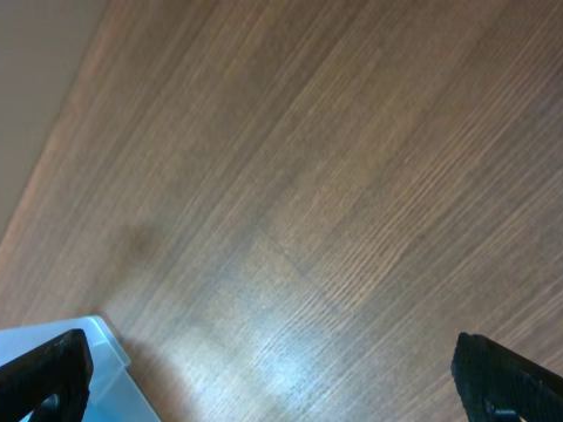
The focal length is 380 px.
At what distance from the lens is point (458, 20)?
0.843 ft

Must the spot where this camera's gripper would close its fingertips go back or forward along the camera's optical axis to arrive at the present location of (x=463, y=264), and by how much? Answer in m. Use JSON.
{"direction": "forward", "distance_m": 0.160}

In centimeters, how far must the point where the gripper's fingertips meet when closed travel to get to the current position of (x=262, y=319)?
23.3

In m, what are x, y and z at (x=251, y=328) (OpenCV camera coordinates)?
(-0.025, 0.101, 0.325)

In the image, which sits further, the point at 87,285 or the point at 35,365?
the point at 87,285

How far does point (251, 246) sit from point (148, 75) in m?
0.203

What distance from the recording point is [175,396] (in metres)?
0.360

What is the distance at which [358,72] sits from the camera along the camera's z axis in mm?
286

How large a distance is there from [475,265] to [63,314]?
425 millimetres

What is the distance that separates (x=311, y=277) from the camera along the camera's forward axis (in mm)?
302

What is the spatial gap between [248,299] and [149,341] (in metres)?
0.124

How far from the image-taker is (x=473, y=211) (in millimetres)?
253

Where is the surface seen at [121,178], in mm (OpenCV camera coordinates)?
(-165, -33, 391)

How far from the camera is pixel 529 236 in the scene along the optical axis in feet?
0.784

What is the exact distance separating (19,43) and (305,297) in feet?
1.237

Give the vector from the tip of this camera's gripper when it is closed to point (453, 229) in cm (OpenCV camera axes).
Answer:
(11.7, -2.2, 16.3)

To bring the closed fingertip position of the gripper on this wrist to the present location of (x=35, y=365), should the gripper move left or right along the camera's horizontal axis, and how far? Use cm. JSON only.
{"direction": "left", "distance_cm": 4.7}

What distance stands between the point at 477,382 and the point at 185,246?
0.301 m

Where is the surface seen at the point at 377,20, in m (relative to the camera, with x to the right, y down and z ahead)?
(0.071, -0.141, 0.280)

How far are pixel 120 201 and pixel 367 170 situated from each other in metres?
0.255

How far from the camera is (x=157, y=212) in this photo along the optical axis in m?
0.370

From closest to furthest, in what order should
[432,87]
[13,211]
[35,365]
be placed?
1. [35,365]
2. [432,87]
3. [13,211]

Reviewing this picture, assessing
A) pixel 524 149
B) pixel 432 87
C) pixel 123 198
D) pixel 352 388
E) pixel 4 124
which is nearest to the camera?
pixel 524 149

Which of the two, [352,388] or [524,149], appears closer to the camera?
[524,149]

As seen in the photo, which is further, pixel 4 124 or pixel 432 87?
pixel 4 124

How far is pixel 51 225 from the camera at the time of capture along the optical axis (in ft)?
1.443

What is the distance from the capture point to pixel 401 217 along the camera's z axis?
272 millimetres
